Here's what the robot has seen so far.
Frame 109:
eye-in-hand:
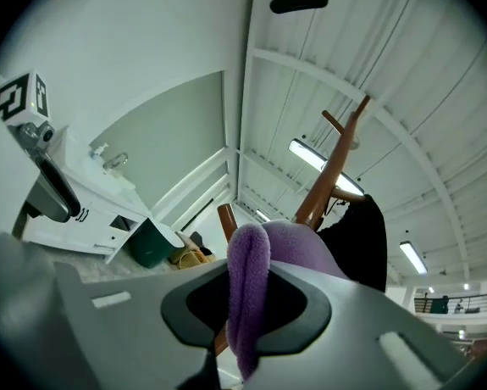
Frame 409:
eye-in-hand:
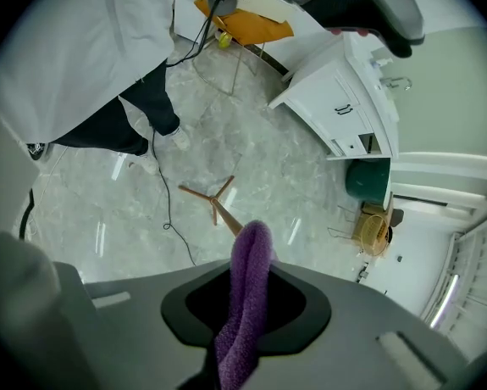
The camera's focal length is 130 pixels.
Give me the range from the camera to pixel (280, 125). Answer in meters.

1.07 m

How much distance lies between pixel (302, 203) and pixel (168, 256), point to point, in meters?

1.31 m

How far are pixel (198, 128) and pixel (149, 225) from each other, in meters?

0.76 m

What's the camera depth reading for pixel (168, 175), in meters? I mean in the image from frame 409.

0.81 m

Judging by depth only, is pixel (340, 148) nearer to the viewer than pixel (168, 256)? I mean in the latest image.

No

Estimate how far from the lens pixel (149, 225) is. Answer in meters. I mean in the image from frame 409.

0.78 m

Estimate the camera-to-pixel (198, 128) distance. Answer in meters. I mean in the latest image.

0.84 m

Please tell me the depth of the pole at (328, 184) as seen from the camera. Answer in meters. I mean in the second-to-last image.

0.17 m

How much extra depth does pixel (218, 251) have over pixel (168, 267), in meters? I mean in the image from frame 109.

2.53 m

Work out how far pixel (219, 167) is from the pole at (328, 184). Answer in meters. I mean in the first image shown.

2.92 m

